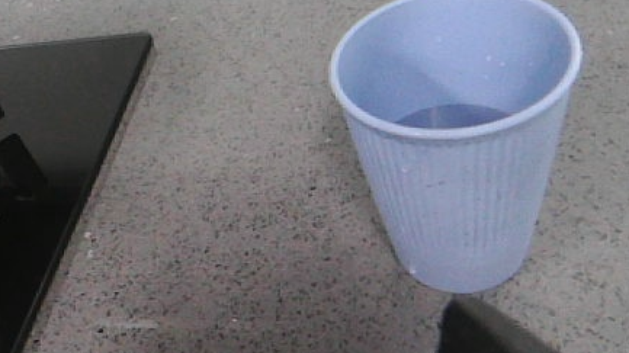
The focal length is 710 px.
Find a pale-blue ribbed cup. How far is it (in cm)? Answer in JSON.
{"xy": [452, 79], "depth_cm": 29.2}
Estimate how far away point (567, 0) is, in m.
0.411
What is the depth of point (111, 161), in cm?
41.8
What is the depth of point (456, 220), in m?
0.255
